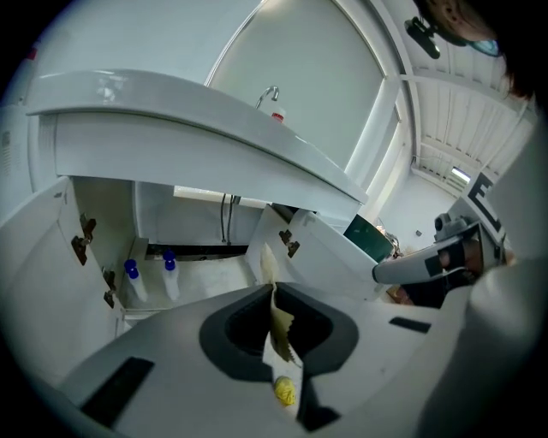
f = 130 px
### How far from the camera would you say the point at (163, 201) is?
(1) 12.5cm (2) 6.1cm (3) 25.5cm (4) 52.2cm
(4)

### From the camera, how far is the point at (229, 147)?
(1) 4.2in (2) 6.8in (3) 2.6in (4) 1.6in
(2)

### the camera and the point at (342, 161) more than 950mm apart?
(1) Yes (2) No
(1)

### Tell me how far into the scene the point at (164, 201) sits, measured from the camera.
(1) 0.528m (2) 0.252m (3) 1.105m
(1)

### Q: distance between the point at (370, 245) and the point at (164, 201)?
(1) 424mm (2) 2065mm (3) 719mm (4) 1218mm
(4)

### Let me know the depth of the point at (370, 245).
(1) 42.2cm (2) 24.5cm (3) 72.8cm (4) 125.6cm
(3)

